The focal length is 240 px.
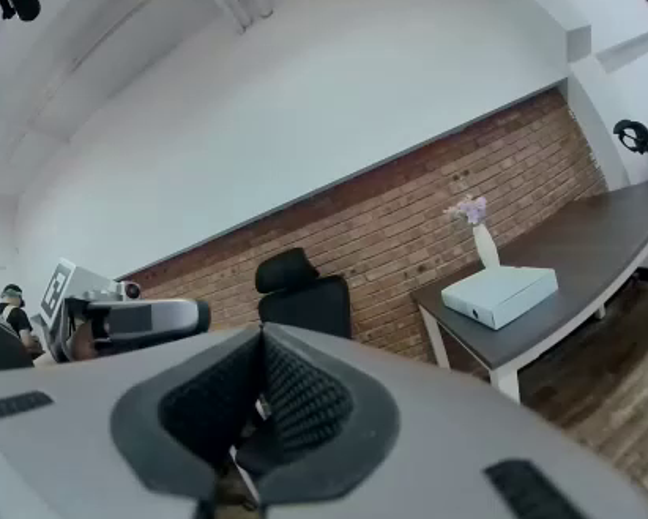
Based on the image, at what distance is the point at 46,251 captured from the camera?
1.404 m

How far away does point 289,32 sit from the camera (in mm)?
1110

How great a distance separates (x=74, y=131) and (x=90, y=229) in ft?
3.926

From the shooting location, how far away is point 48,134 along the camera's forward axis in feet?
3.666

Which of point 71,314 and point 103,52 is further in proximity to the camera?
point 103,52

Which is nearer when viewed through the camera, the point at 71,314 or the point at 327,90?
the point at 71,314

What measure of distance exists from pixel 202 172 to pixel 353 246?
0.984 metres

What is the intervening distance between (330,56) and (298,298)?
1411 mm

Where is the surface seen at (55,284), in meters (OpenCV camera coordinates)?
(-0.265, 0.044, 0.151)

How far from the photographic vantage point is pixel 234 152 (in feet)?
3.908

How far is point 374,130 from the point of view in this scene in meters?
1.130

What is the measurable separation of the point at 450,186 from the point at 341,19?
49.08 inches

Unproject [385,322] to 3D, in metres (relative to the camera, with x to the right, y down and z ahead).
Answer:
(0.332, 0.340, 1.324)

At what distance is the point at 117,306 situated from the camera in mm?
160

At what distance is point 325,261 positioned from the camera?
133.6cm

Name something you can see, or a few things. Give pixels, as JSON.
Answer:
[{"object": "folder", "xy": [510, 294]}]

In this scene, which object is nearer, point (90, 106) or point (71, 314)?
point (71, 314)

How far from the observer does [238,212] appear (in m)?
1.215
